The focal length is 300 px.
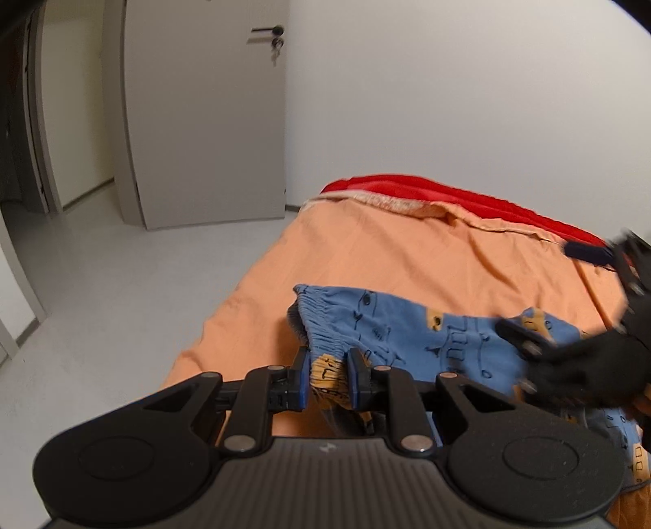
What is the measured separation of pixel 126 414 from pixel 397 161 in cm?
149.5

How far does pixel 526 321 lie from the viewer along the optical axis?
0.911 feet

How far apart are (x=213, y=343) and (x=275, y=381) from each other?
0.173m

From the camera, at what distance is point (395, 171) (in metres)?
1.401

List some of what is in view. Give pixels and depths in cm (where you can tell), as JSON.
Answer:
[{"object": "red blanket", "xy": [447, 200]}, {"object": "closed grey door", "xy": [203, 114], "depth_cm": 119.4}, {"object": "orange bed sheet", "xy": [387, 253], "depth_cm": 37.7}]

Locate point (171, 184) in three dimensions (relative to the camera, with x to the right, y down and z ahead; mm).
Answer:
(-830, -503, 1359)

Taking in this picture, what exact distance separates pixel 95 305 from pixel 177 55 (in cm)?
120.5

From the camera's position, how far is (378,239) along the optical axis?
0.402m

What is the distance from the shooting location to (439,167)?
1.329 m

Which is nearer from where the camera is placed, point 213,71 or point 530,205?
point 213,71

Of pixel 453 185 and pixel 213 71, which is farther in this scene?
pixel 453 185

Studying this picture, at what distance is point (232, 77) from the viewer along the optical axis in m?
1.121

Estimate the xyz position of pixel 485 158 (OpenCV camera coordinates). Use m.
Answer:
(0.733, -0.585, 1.229)

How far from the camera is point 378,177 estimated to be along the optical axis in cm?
61.6

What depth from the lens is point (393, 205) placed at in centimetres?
47.3

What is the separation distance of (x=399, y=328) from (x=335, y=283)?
10.2 centimetres

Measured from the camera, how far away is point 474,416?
6.6cm

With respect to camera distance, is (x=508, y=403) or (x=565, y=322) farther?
(x=565, y=322)
